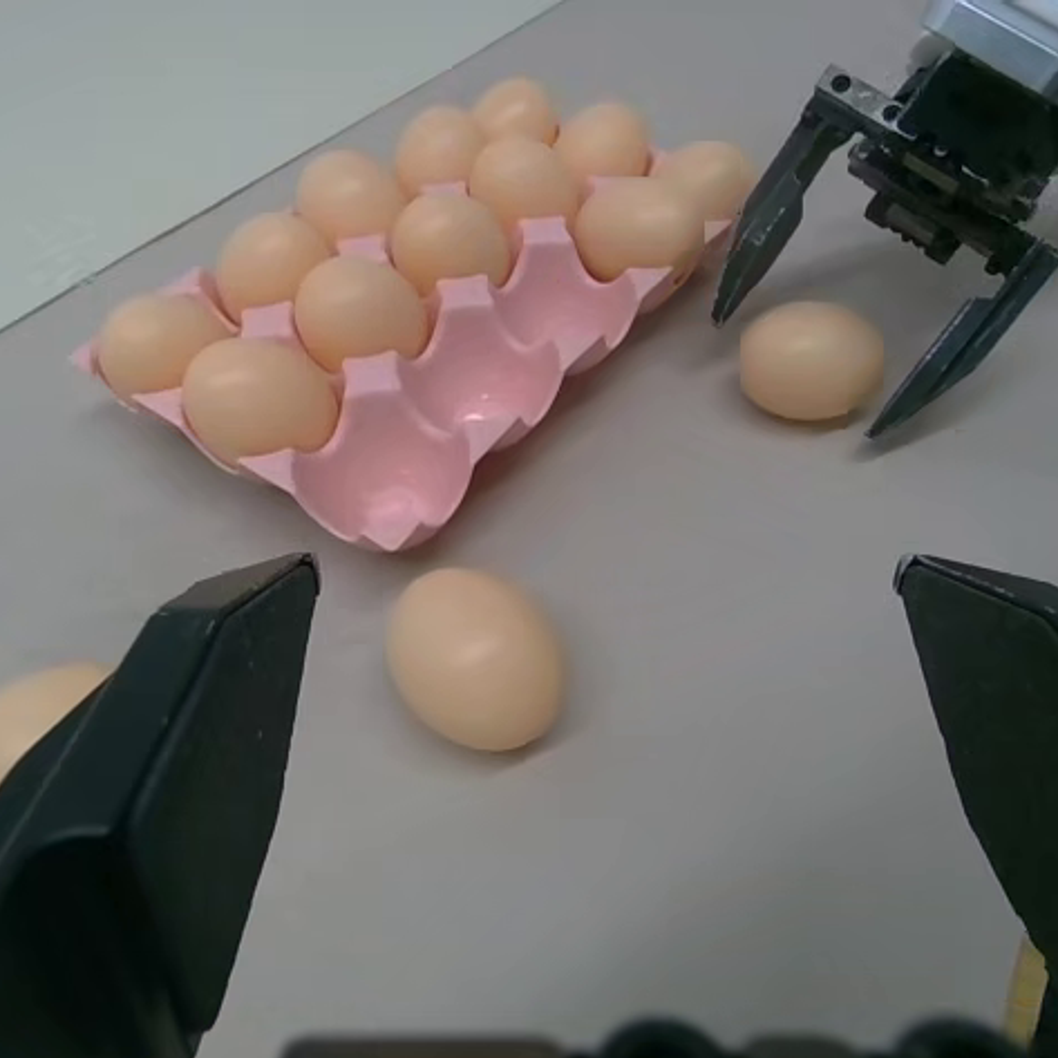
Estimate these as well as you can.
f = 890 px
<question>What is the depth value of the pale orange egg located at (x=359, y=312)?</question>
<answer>26.4cm</answer>
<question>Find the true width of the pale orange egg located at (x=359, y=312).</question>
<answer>3.8cm</answer>
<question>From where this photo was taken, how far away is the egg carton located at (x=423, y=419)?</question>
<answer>25.9cm</answer>
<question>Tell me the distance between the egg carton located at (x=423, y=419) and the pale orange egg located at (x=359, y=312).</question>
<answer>3.9cm</answer>
